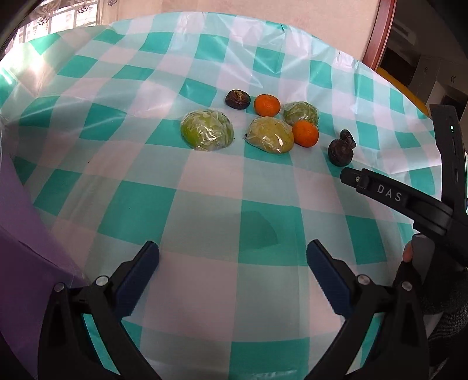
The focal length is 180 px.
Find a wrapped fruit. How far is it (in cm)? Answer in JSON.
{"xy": [206, 134], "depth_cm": 17.7}
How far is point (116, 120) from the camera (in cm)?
19.6
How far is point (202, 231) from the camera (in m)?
0.13
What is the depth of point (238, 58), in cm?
26.8
